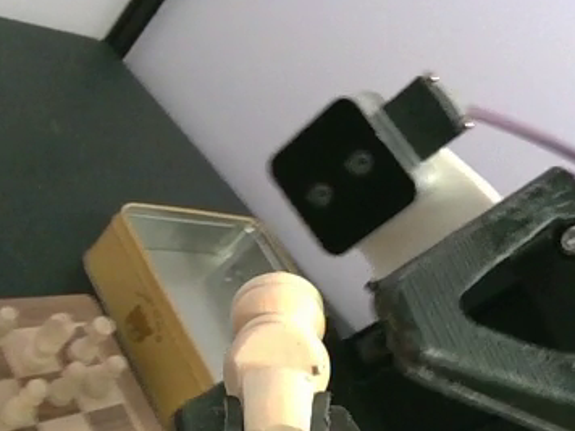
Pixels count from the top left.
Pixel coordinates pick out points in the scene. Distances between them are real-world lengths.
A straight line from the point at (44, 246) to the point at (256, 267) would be 212 millimeters long.
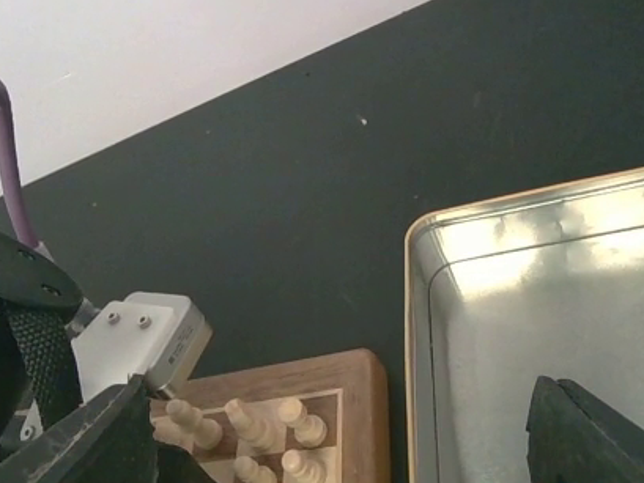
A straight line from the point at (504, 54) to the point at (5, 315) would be 466 millimeters long.
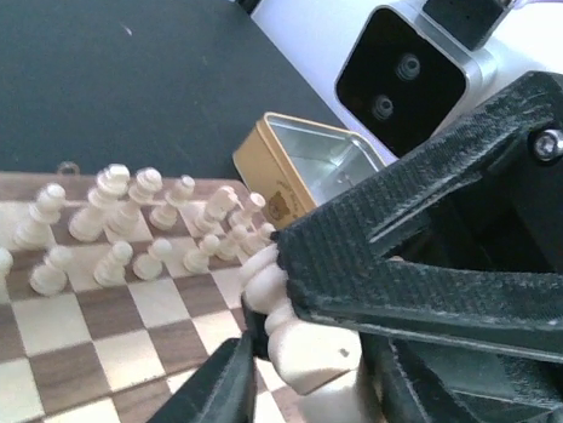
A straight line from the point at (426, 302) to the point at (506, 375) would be 49 millimeters long.
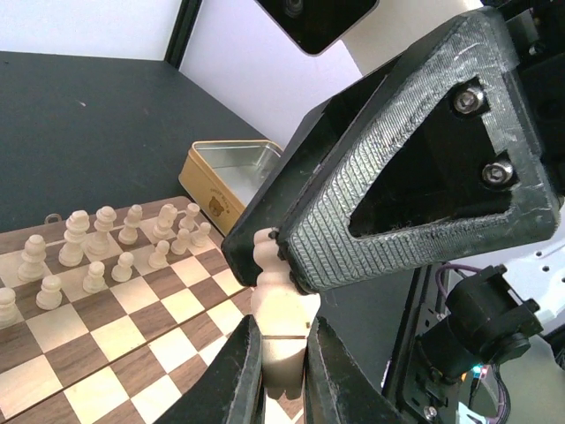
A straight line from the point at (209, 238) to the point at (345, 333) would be 199 millimeters long.
